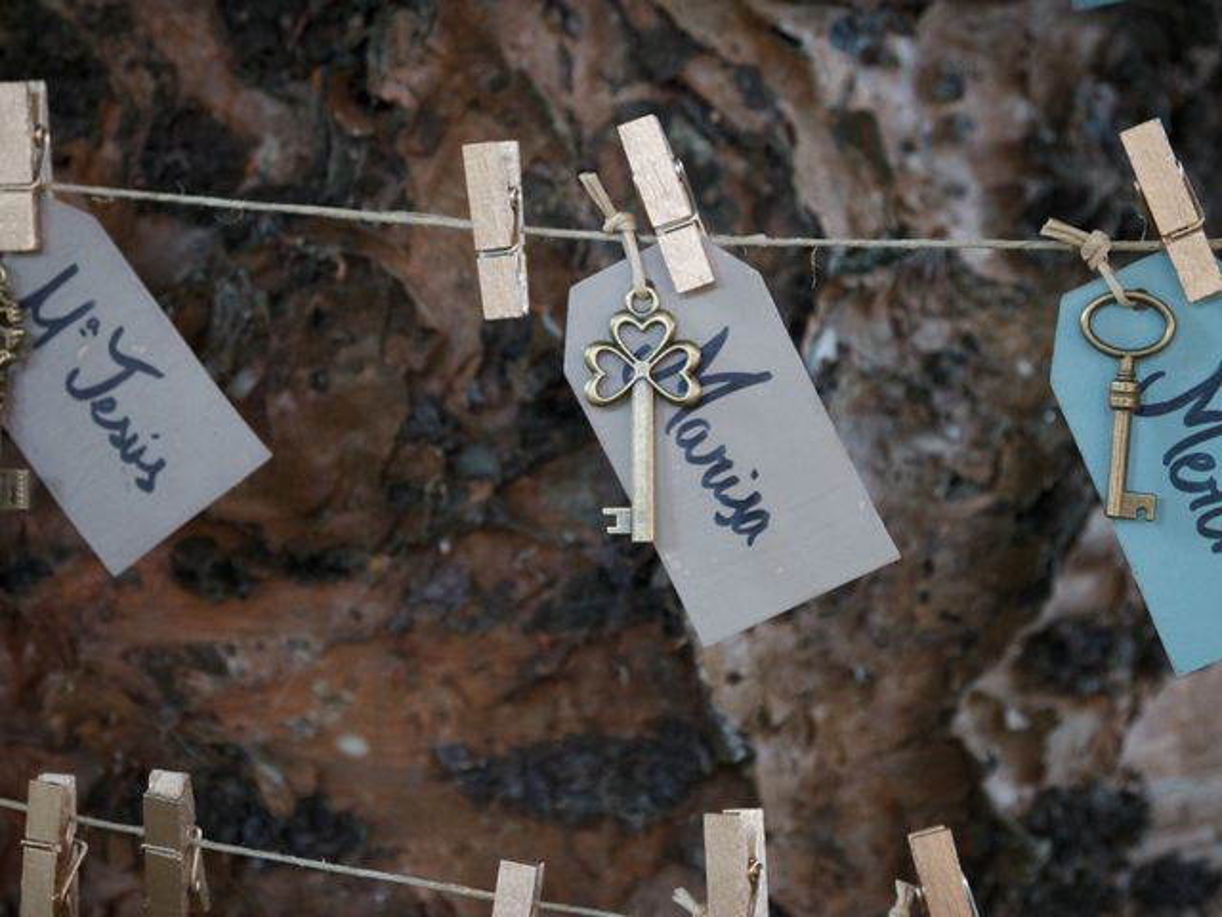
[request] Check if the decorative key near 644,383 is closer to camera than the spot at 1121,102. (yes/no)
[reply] Yes.
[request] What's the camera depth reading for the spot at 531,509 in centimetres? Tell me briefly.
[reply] It's roughly 62.4cm from the lens.
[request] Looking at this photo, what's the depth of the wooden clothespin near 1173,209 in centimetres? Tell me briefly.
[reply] Roughly 43.7cm.
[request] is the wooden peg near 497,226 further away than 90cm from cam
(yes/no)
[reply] No.
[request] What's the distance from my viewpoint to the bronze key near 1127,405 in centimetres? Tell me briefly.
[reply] 44.0cm from the camera.
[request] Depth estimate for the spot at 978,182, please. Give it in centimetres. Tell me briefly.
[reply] Looks like 60.8cm.
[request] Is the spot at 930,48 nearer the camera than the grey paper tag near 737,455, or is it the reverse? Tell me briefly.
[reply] That would be the grey paper tag near 737,455.
